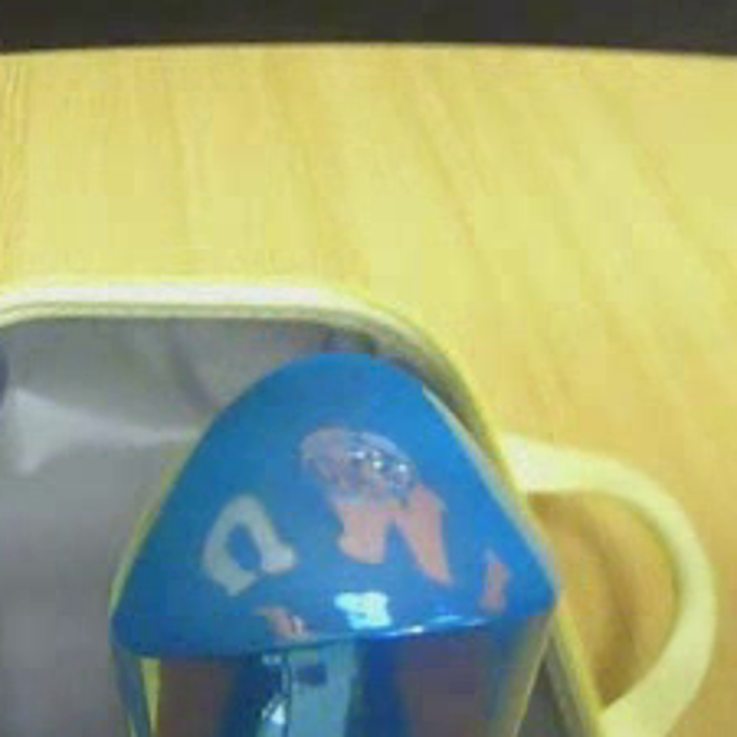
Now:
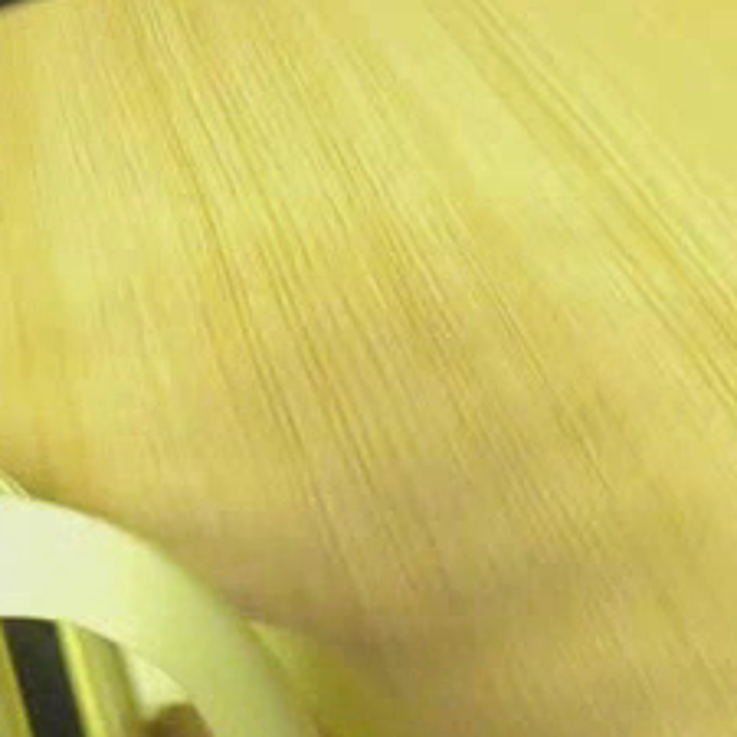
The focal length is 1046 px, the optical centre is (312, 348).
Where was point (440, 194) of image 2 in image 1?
[620, 259]
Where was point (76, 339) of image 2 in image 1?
[370, 288]
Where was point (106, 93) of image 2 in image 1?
[389, 132]
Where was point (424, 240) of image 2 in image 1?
[610, 284]
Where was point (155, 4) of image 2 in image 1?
[424, 81]
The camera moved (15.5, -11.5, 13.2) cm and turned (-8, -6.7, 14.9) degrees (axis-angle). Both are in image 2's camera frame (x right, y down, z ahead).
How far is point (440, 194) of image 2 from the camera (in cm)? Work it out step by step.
In image 1: (620, 259)
Lens distortion: too large to triangulate
Estimated depth ≈ 38.9 cm
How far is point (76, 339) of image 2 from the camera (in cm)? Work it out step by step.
In image 1: (370, 288)
Lens distortion: too large to triangulate
Estimated depth ≈ 37.3 cm
